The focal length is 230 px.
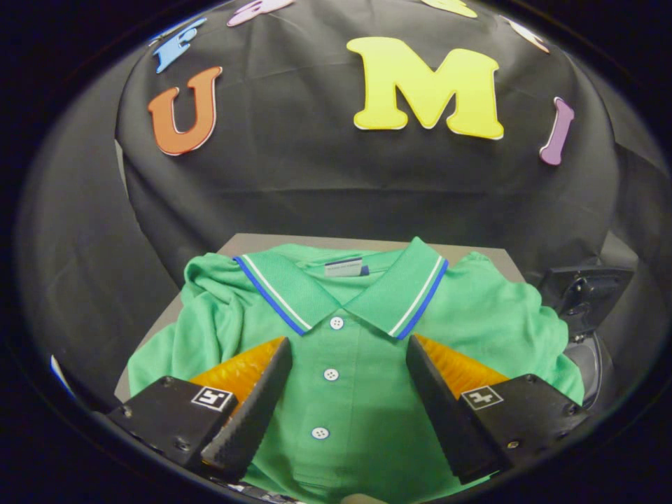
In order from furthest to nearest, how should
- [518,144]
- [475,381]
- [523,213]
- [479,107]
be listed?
[523,213] > [518,144] > [479,107] > [475,381]

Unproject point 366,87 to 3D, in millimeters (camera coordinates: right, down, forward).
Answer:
(55, -408, 354)

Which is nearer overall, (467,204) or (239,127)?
(239,127)

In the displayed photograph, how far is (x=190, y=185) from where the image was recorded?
55.9 centimetres

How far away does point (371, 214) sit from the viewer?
0.587m

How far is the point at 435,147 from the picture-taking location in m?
0.438

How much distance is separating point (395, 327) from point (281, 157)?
1.688ft

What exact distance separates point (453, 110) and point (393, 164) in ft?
0.742

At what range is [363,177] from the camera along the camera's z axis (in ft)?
1.697

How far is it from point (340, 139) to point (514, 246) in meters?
0.690

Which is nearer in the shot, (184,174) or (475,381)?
(475,381)

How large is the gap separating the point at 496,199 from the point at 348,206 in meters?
0.429

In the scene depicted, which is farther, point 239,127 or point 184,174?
point 184,174

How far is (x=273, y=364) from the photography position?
10.8cm

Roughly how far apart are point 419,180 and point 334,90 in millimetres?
327

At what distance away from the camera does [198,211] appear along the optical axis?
24.36 inches

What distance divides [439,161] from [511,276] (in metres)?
0.395

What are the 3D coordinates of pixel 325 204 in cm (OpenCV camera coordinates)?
(-2.9, -14.4, 57.8)

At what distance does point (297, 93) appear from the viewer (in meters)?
0.382

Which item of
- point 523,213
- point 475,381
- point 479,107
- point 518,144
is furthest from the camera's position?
point 523,213

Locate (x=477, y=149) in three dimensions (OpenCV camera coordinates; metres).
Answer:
(0.342, -0.295, 0.418)

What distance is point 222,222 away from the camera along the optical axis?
643mm

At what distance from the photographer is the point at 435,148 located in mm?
439
